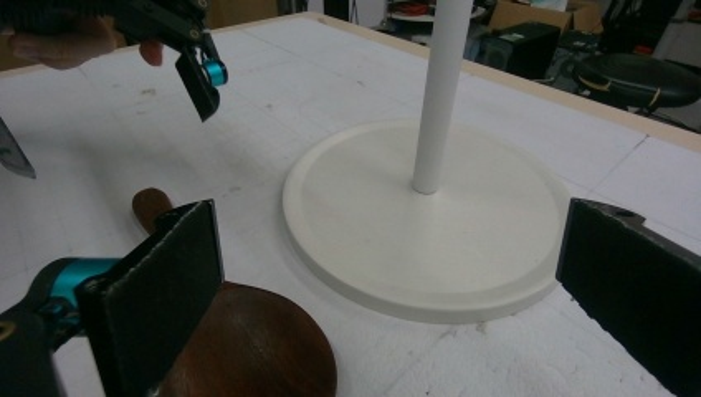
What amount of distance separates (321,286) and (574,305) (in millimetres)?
141

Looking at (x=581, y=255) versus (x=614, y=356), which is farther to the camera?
(x=614, y=356)

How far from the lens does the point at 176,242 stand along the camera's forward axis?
0.072 metres

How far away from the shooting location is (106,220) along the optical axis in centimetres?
25.3

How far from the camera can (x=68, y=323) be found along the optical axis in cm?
6.4

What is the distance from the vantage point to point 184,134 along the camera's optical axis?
0.347m

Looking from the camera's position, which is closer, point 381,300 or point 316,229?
point 381,300

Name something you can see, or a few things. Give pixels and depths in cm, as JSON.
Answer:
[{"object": "bowl", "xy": [250, 348], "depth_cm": 16.7}]

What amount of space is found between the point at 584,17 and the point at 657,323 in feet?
9.197

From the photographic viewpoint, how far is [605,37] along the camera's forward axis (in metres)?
2.421

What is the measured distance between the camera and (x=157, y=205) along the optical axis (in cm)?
24.4

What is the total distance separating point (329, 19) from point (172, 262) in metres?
0.704

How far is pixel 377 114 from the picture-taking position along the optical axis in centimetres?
37.5

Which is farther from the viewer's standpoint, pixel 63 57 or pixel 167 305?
pixel 63 57

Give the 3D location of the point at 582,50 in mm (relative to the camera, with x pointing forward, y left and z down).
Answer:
(1496, -976, -620)

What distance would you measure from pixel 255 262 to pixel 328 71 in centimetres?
32.3

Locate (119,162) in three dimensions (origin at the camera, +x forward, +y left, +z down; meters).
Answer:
(0.311, 0.201, -0.031)

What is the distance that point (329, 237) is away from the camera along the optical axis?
22.4 centimetres
